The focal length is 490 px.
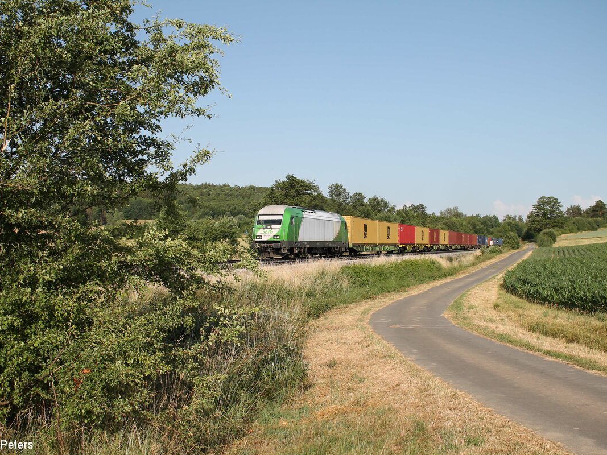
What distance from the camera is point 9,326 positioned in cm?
511

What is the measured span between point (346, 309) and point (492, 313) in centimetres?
524

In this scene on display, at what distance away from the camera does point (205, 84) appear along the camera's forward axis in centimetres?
660

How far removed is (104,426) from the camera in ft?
18.9

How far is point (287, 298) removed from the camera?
48.7 feet

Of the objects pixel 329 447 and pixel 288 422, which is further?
pixel 288 422

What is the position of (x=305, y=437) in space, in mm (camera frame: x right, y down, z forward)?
(29, 2607, 6035)

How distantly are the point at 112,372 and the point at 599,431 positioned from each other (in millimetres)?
5609

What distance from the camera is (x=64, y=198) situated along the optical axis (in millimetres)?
5873

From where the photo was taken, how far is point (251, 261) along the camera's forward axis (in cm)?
673

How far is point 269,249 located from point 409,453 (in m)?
21.4

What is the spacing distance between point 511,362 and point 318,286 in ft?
33.3

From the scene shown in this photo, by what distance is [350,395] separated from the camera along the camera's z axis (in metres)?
7.93

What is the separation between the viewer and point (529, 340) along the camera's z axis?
11829mm

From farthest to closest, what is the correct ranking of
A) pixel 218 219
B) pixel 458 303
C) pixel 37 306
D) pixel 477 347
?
pixel 218 219 > pixel 458 303 > pixel 477 347 > pixel 37 306

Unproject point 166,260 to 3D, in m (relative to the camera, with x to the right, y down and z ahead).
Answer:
(-1.74, 0.42, 6.18)

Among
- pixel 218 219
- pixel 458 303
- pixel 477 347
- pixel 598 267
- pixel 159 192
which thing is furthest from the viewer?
pixel 218 219

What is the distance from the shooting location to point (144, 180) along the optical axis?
6.40m

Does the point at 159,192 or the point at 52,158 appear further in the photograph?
the point at 159,192

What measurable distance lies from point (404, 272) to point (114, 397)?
78.0 ft

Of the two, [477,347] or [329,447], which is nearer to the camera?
[329,447]

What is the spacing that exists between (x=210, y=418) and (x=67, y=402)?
6.84 ft

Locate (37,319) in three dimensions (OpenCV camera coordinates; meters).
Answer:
(-2.90, 1.01, 5.34)
